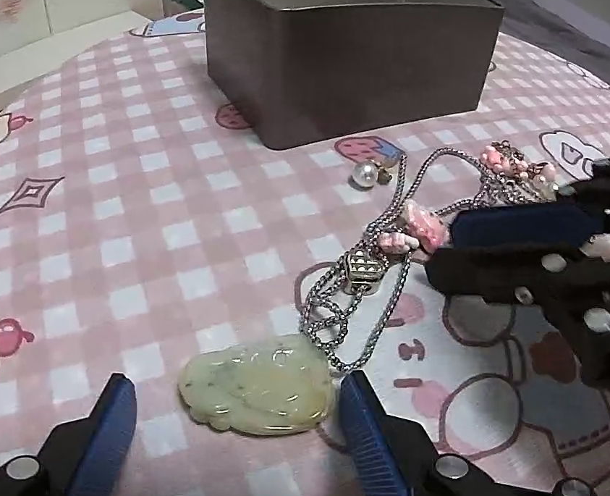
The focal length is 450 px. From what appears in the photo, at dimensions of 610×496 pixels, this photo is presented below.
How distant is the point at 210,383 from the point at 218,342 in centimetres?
1.4

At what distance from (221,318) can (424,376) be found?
0.07 meters

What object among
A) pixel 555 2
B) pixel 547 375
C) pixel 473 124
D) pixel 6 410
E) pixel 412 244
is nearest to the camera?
pixel 6 410

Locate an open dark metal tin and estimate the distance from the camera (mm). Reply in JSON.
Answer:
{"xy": [343, 61], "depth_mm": 182}

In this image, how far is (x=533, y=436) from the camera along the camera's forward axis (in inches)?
4.74

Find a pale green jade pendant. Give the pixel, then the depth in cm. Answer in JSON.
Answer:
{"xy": [256, 393], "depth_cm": 12.3}

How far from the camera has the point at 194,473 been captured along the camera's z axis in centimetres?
10.5

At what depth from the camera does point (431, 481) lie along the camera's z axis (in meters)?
0.07

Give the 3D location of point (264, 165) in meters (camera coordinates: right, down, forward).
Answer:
(-0.017, -0.036, 0.192)

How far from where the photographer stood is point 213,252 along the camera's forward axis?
6.19 inches

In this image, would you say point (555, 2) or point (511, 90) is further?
point (555, 2)

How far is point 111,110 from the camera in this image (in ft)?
0.71

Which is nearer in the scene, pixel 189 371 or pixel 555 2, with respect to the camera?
pixel 189 371

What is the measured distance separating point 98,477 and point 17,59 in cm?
128.3

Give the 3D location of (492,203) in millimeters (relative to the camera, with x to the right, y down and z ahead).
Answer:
(86, -21, 191)

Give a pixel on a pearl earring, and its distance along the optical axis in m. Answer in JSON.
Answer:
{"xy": [365, 174], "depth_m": 0.186}

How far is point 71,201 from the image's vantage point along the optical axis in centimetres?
16.8

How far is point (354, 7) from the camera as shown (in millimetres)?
164

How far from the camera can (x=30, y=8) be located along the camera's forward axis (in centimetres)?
98.0

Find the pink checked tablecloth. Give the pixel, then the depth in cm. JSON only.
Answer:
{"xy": [104, 227], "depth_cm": 16.0}

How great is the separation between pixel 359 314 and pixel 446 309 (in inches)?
1.25
